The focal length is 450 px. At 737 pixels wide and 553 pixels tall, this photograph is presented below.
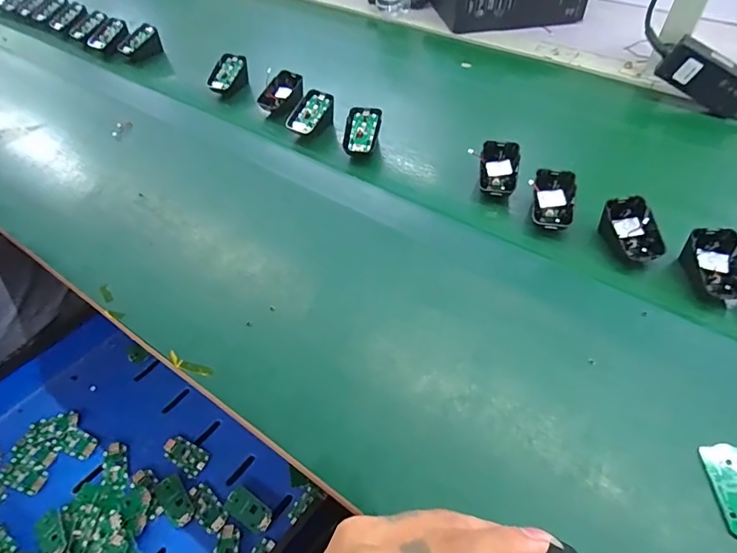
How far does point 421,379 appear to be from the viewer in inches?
15.52

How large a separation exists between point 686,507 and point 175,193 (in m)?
0.593

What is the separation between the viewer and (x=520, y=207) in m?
0.549

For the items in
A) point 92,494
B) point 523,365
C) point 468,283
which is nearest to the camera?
point 523,365

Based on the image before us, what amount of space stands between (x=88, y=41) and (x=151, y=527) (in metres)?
0.810

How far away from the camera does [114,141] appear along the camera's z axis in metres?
0.638

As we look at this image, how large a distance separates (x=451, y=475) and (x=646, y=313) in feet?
0.779

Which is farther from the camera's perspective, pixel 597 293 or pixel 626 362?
pixel 597 293

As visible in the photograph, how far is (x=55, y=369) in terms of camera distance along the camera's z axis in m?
0.659

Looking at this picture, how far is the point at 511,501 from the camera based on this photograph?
33.6cm

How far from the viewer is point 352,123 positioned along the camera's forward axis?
0.594 metres

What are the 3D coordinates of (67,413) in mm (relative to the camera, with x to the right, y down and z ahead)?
(-418, 190, 632)

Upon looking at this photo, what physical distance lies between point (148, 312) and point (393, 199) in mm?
294

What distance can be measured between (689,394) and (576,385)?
8.6 centimetres

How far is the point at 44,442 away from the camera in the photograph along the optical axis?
1.998ft

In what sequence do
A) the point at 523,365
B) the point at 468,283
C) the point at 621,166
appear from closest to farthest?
the point at 523,365, the point at 468,283, the point at 621,166

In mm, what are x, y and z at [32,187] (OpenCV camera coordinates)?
(-434, -114, 588)

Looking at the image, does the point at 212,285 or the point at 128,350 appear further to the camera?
the point at 128,350

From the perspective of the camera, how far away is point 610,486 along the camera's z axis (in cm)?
33.8

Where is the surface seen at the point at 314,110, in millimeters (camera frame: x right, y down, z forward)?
(-73, -226, 621)

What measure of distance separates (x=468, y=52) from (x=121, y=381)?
77.9 centimetres

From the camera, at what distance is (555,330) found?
41.6 centimetres
